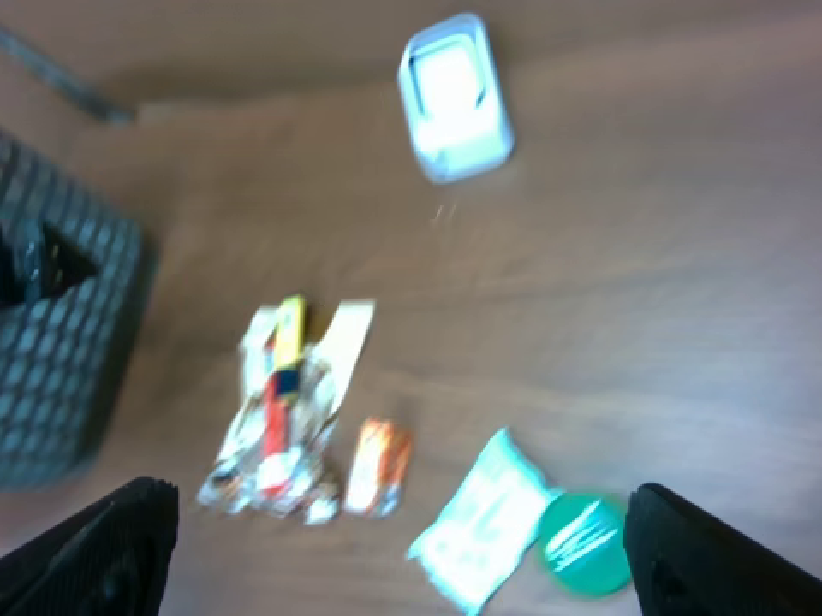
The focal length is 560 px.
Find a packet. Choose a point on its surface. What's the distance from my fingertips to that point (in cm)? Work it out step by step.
Where the fingertips would meet: pixel (401, 509), depth ≈ 9.5 cm
Packet: pixel (470, 548), depth ≈ 45.3 cm
Ahead = object depth - fingertip depth = 45.3 - 9.5 = 35.8 cm
Right of the fingertips ≈ 5.5 cm
Down from the fingertips ≈ 16.4 cm
Total distance = sqrt(ahead^2 + right^2 + down^2) = sqrt(35.8^2 + 5.5^2 + 16.4^2) = 39.8 cm
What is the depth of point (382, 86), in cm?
69.6
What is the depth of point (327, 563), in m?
0.522
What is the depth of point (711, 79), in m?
0.512
